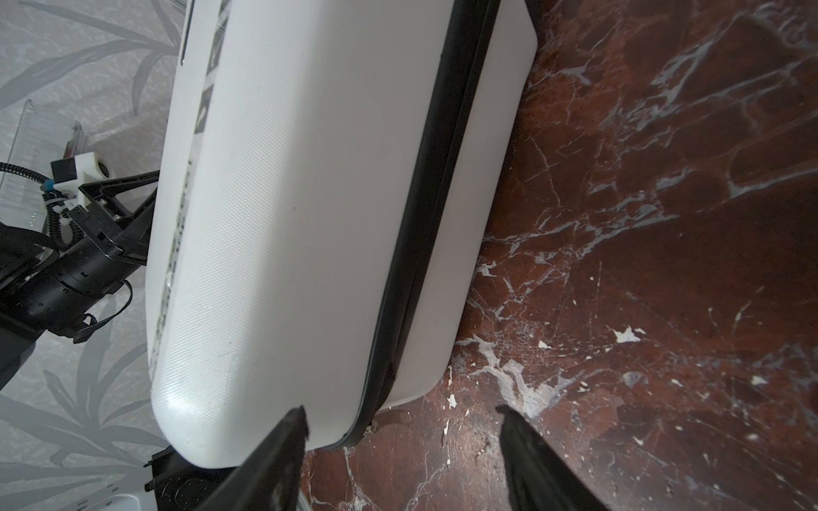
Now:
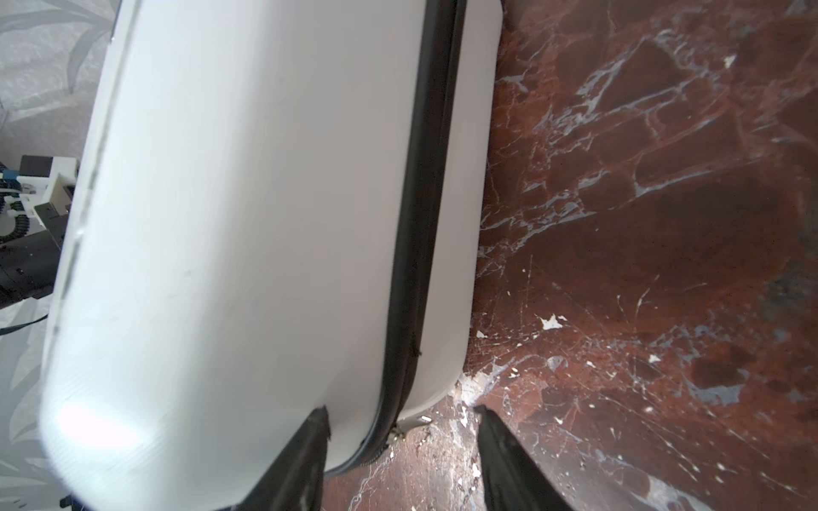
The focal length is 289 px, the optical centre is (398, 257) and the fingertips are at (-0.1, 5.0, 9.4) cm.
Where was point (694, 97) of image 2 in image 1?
[808, 80]
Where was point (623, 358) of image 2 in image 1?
[718, 378]
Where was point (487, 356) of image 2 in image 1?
[551, 367]
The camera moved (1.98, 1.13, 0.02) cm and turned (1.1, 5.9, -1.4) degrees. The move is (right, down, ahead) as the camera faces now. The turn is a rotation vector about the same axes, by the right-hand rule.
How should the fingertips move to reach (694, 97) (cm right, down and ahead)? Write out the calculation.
Same point in image 1: (808, 80)
Lens distortion: small
Without the rotation = (808, 80) rotated by (-1.1, -5.9, 1.4) degrees = (730, 117)
Disparity in x = 730 - 694 = 36 px
Pixels from centre = 730 - 398 = 332 px
Depth = (focal length * move right - pixels from centre * move ahead) / disparity = (289 * 1.98 - 332 * 0.02) / 36 = (572.22 - 6.64) / 36 = 565.58 / 36 = 15.7 cm
Right of the camera ≈ 16.2 cm
Down from the camera ≈ -8.2 cm
Offset = (right, down, depth) - fingertips = (16.2, -8.2, 15.7) - (-0.1, 5.0, 9.4) = (16.3, -13.2, 6.3) cm
Is that point where the fingertips would close? no
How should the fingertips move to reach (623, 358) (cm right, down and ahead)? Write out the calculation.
Same point in image 1: (718, 378)
Lens distortion: small
Without the rotation = (718, 378) rotated by (-1.1, -5.9, 1.4) degrees = (658, 379)
Disparity in x = 658 - 623 = 35 px
Pixels from centre = 658 - 398 = 260 px
Depth = (focal length * move right - pixels from centre * move ahead) / disparity = (289 * 1.98 - 260 * 0.02) / 35 = (572.22 - 5.2) / 35 = 567.02 / 35 = 16.2 cm
Right of the camera ≈ 12.7 cm
Down from the camera ≈ 5.3 cm
Offset = (right, down, depth) - fingertips = (12.7, 5.3, 16.2) - (-0.1, 5.0, 9.4) = (12.8, 0.3, 6.8) cm
Is that point where the fingertips would close? no
